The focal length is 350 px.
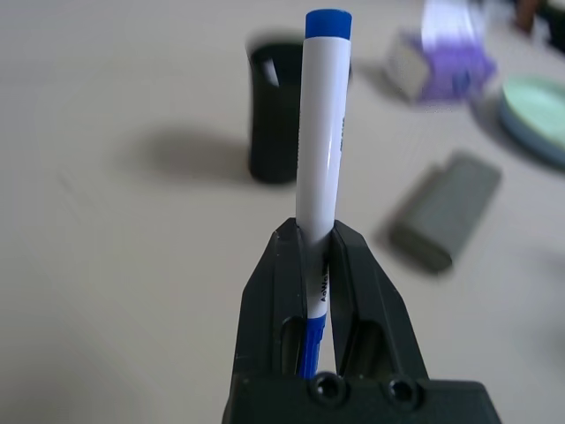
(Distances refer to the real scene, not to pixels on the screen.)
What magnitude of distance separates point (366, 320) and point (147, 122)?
1.198 feet

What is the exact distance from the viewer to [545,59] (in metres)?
0.694

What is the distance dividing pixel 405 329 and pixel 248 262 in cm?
22.8

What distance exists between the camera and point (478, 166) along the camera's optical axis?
15.00 inches

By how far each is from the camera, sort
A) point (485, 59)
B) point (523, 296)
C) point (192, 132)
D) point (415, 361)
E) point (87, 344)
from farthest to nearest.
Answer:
point (485, 59)
point (192, 132)
point (523, 296)
point (87, 344)
point (415, 361)

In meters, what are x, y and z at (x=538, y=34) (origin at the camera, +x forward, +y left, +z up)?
(0.785, -0.584, 0.411)

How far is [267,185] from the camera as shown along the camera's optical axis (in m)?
0.345

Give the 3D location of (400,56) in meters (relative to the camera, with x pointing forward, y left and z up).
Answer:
(0.483, -0.165, 0.220)

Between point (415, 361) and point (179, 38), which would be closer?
point (415, 361)

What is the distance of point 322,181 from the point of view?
0.114m

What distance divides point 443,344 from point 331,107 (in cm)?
24.2

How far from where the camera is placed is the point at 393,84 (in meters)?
0.519

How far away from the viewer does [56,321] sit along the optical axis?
246 millimetres

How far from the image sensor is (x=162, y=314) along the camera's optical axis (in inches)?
10.26

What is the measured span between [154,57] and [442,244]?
16.72 inches

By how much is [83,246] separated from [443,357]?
0.987 feet

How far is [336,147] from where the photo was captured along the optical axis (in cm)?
11.2

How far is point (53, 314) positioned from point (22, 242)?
0.074 m

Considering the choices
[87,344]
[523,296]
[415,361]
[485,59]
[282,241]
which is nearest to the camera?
[415,361]

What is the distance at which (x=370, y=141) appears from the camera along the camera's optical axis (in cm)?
42.3

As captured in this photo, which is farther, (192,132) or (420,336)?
(192,132)

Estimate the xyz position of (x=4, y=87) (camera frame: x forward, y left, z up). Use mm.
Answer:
(379, 305, 140)

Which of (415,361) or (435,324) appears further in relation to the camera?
(435,324)
